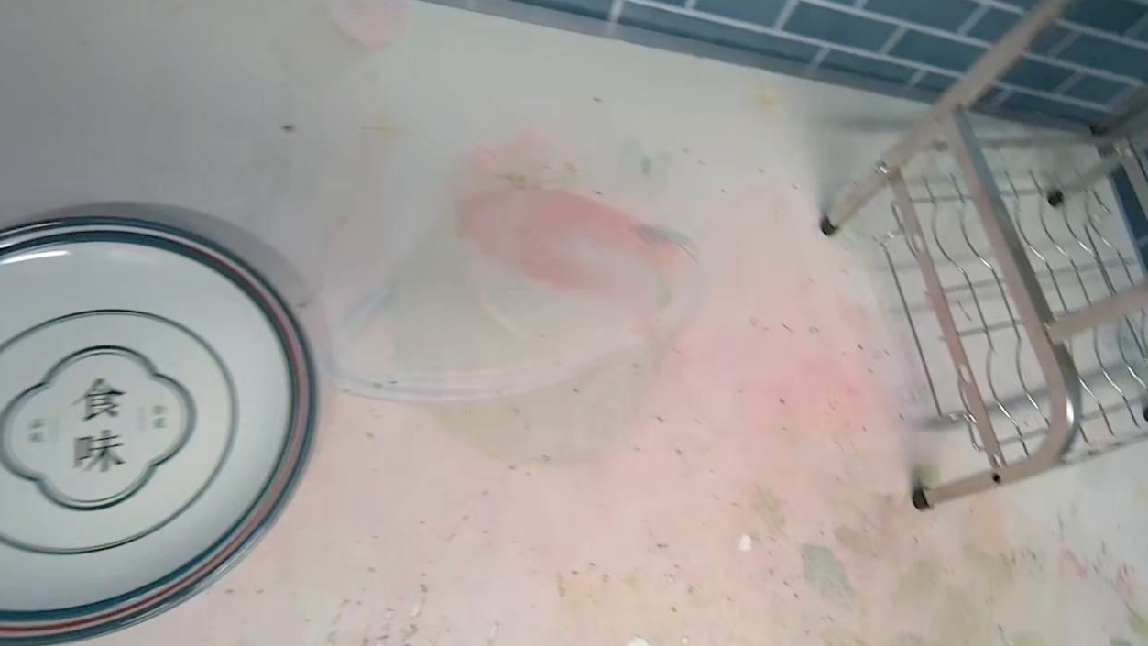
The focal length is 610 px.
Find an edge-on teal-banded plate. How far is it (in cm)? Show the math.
Pixel: (57, 410)
Edges: (56, 220), (56, 641)
Size in pixels = 641 - 220 = 421 px
Actual size ≈ 20.4 cm
Distance = focal length · actual size / size in pixels = 610 · 20.4 / 421 = 29.6 cm
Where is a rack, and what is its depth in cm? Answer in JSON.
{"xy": [1034, 302], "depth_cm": 36.5}
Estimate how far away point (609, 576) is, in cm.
38.2
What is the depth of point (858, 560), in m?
0.443
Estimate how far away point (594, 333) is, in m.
0.429
